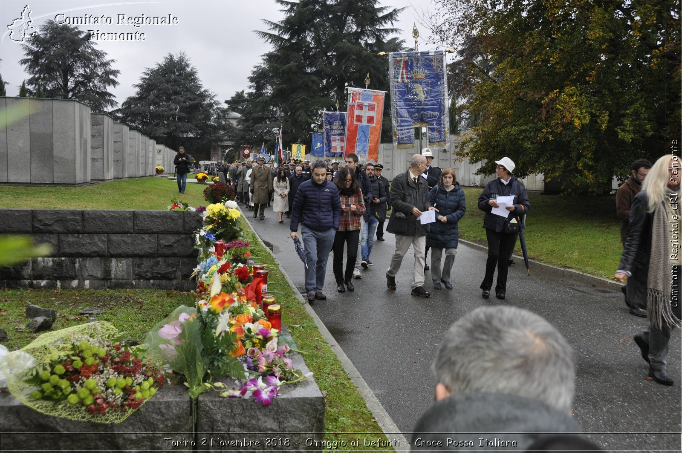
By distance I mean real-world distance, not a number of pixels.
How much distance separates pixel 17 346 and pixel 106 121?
1717 cm

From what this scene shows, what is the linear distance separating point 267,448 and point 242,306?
125 centimetres

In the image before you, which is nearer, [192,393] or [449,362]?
[449,362]

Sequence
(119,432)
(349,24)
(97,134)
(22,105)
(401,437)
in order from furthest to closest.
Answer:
(349,24) > (97,134) > (401,437) > (119,432) > (22,105)

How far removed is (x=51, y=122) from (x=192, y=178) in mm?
32511

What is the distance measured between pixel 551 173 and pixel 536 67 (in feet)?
11.4

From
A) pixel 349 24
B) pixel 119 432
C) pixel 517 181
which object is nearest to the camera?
pixel 119 432

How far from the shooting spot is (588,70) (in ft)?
54.0

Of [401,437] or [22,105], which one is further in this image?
[401,437]

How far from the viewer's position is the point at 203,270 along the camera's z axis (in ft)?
19.8

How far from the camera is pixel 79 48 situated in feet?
128

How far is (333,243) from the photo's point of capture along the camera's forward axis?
9.27m

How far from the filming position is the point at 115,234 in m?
8.21

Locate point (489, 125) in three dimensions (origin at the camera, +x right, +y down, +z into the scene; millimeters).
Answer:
(5250, -3575, 19797)

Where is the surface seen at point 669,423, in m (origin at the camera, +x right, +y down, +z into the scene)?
(2.56, 1.53, 4.38)

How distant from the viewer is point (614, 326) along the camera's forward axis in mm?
7215

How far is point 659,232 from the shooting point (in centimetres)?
514

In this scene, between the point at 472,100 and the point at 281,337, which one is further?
the point at 472,100

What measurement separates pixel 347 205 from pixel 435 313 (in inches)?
96.3

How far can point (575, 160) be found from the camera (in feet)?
56.5

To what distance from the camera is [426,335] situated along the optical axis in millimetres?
6754

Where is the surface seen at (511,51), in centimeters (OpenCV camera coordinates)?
(599, -613, 1970)

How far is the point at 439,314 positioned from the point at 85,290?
16.8 ft
